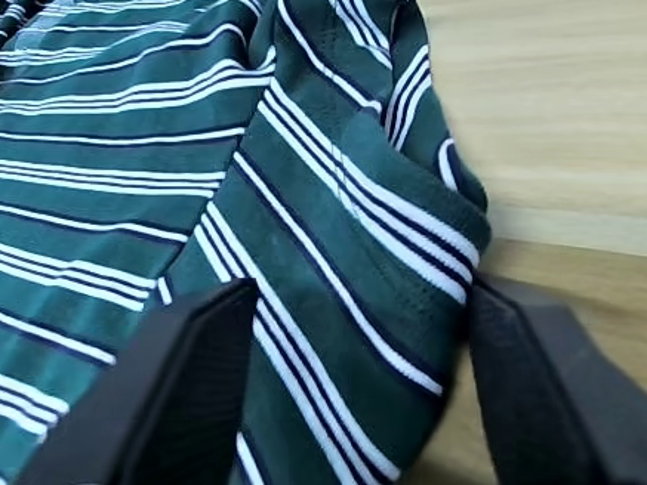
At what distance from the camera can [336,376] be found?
0.328ft

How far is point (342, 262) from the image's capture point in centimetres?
10.8

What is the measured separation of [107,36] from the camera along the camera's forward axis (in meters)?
0.250

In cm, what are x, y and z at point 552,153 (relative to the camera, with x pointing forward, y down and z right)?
(11.1, -2.3, 6.0)

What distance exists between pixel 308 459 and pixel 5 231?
17.4 cm

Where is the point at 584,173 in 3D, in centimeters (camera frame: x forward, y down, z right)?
(10.5, -1.7, 6.5)

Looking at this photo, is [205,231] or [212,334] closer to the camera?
[212,334]

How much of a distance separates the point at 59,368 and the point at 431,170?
132 millimetres

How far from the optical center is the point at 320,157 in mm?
126

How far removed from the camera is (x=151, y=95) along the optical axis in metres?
0.196

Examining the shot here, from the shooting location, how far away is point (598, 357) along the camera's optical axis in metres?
0.061

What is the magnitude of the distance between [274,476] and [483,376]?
50 millimetres

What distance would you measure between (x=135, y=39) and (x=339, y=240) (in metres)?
0.180

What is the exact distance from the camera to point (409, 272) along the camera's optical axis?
99 mm

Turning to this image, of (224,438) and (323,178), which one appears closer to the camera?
(224,438)

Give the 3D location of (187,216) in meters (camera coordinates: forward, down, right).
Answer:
(0.155, -0.009, -0.045)

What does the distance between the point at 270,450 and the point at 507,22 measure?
140 millimetres

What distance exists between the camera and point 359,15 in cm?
14.5

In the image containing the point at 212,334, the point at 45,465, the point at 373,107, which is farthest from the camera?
the point at 373,107

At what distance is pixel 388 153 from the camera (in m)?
0.112

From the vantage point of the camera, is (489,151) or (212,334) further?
(489,151)

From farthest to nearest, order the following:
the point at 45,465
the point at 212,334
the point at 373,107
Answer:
the point at 373,107 > the point at 212,334 > the point at 45,465
